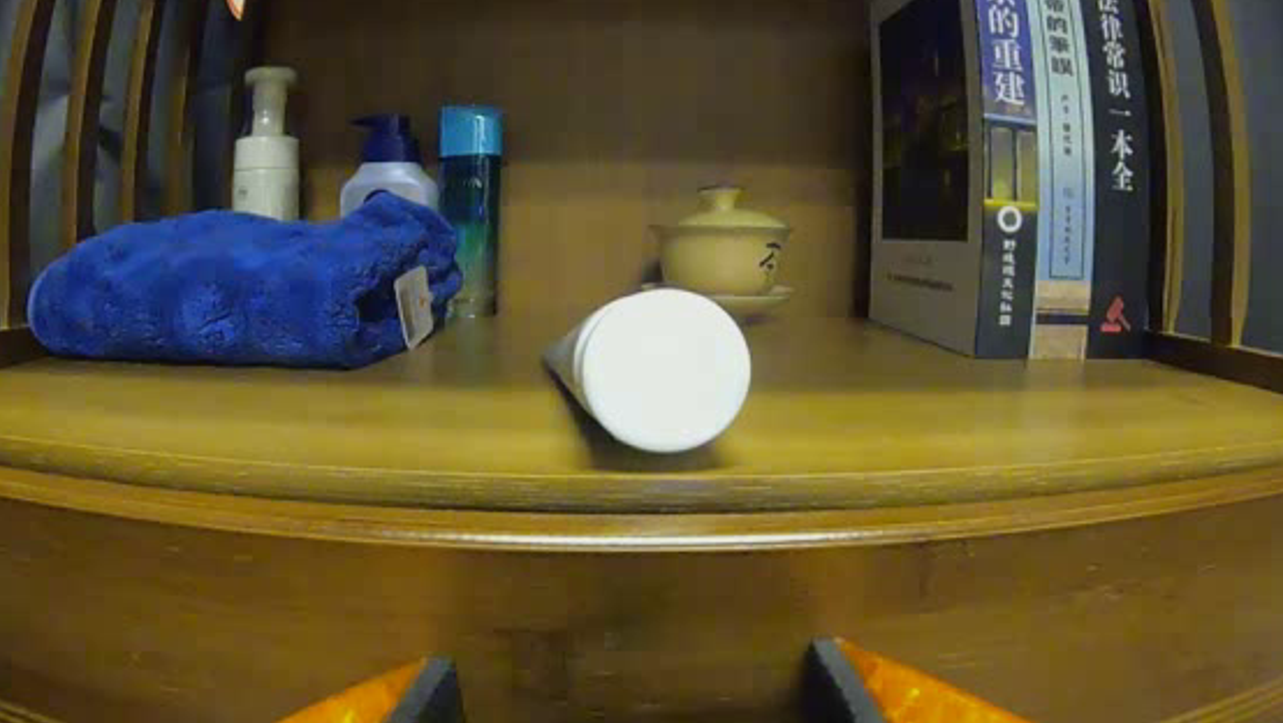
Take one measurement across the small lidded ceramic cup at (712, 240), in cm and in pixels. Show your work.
Actual span ~ 7.3 cm
Endpoints: (671, 222), (781, 271)
Apparent span = sqrt((781 - 671)**2 + (271 - 222)**2) = 120 px
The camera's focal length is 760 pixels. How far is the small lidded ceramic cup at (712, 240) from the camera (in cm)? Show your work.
Distance from the camera = focal length * actual span / apparent span = 760 * 7.3 / 120 = 46.2 cm
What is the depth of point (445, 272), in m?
0.406
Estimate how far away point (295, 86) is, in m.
0.489
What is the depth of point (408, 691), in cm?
12.8
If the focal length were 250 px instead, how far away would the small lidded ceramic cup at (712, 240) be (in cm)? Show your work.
Distance from the camera = focal length * actual span / apparent span = 250 * 7.3 / 120 = 15.2 cm
